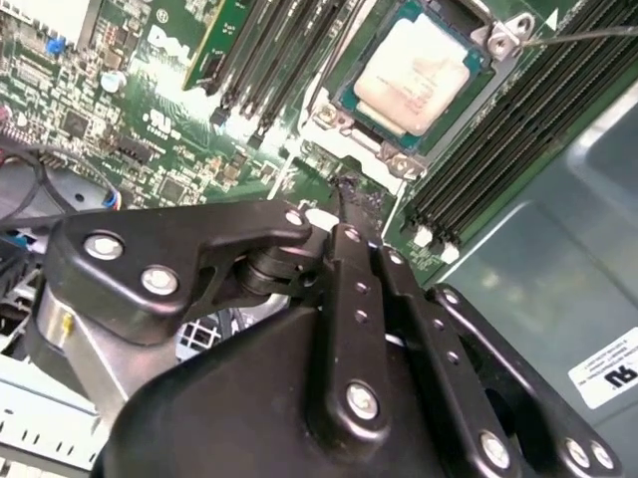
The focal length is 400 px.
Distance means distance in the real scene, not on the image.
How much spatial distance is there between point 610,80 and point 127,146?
0.24 meters

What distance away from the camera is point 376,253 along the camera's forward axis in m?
0.13

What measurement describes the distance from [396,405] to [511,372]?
0.04m

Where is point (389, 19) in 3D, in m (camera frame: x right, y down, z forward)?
(0.032, -0.097, 0.175)

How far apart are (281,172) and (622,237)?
0.522 feet

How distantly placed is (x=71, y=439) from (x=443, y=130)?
0.27 metres

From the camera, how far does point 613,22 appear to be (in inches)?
6.83

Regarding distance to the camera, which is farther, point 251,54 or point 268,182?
point 268,182

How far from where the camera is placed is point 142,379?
6.5 cm

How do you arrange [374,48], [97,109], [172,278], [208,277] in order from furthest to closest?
[97,109] → [374,48] → [208,277] → [172,278]

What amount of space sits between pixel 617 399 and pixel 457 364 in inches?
3.54

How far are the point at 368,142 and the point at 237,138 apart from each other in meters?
0.07

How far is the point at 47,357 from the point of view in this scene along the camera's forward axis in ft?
0.25

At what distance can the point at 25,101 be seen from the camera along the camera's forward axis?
0.658ft

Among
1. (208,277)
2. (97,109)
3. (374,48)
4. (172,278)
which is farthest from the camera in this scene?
(97,109)

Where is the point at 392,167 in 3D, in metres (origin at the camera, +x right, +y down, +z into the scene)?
(0.040, -0.037, 0.209)

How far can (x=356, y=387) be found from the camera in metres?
0.06

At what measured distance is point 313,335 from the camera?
0.266 feet

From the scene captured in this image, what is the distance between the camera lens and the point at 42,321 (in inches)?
2.90

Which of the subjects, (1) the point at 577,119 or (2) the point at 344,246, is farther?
(1) the point at 577,119

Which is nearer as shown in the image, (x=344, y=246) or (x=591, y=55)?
(x=344, y=246)

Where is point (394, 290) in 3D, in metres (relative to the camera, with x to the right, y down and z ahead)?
(0.021, 0.014, 0.108)

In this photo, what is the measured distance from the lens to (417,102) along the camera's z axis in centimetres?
18.8
